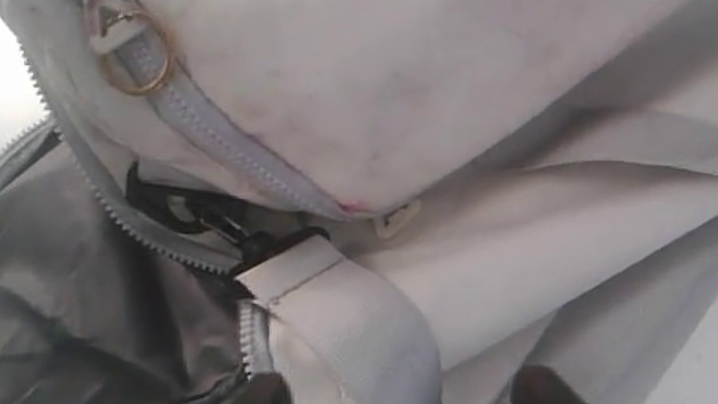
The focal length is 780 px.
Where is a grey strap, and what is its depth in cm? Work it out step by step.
Location: (370, 334)
Edges: (331, 372), (407, 299)
Span in the image = sqrt((407 - 331)^2 + (372 - 299)^2) = 105 px
Actual span: about 3.7 cm
Distance from the camera = focal length * actual span / span in the image = 780 * 3.7 / 105 = 27.5 cm
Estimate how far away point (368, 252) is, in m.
0.319
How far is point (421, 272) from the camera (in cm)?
28.3
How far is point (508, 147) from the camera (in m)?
0.323
